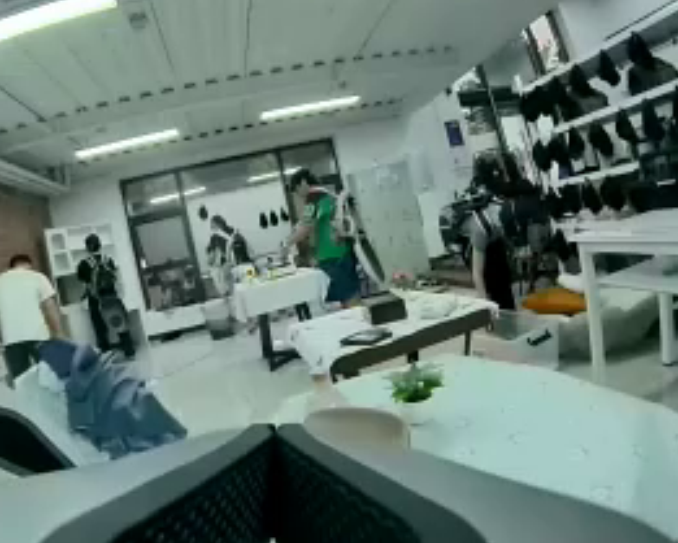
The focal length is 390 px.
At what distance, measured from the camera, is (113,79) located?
3049 mm

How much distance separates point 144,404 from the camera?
1.20m

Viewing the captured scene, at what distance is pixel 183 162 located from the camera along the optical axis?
183.37 inches

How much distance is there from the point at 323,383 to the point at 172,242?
14.925 ft

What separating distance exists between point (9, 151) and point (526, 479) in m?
5.14

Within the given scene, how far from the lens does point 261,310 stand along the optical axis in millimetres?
3072

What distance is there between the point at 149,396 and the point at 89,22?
103.78 inches

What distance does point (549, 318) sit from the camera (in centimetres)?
215.6

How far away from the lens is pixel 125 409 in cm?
118.5

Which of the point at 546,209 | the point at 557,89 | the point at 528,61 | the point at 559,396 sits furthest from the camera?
the point at 528,61

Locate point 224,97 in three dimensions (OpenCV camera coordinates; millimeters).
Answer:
(-1209, -1882, 3875)

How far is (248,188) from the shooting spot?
4841mm

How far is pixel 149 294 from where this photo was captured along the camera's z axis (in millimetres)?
4636

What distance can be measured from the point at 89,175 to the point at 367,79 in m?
3.79

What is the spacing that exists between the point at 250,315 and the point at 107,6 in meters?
2.34

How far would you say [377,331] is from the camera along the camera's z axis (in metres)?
1.39

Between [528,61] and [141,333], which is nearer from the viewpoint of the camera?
[141,333]

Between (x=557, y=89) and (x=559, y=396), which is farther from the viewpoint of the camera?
(x=557, y=89)

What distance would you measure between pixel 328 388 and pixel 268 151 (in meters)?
4.66

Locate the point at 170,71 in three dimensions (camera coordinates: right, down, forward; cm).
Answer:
(-159.7, -192.7, 327.8)

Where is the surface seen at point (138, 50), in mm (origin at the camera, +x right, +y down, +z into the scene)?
(-1647, -1852, 2734)

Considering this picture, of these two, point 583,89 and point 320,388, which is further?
point 583,89

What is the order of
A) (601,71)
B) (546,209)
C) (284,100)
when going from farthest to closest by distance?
(284,100), (546,209), (601,71)
